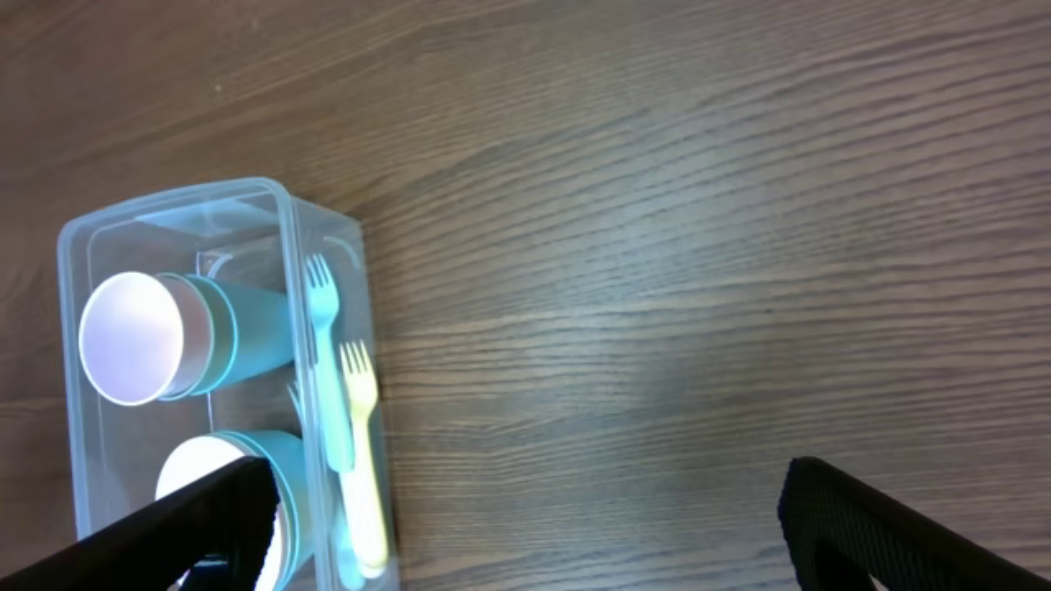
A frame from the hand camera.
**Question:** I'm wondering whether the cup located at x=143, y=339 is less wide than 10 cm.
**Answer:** yes

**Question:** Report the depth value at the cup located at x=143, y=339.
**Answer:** I'd say 297 mm.

